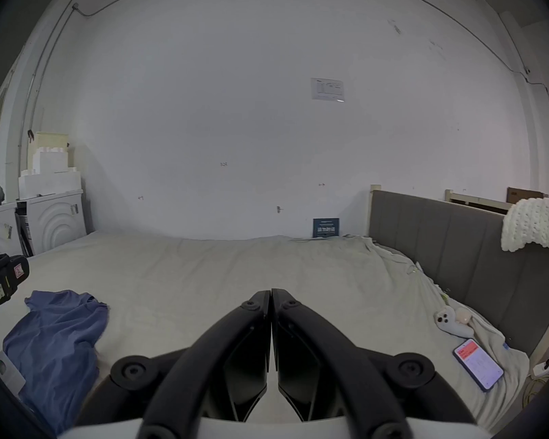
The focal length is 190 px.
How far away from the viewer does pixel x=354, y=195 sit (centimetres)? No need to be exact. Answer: Roughly 120 centimetres
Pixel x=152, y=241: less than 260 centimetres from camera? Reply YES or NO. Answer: YES
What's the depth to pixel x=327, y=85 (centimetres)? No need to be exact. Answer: Roughly 104 centimetres
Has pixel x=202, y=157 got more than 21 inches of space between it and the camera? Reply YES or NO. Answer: YES
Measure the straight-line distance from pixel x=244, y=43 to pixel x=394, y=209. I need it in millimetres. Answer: Roughly 1422 millimetres
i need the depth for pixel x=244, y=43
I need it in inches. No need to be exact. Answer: Roughly 37 inches
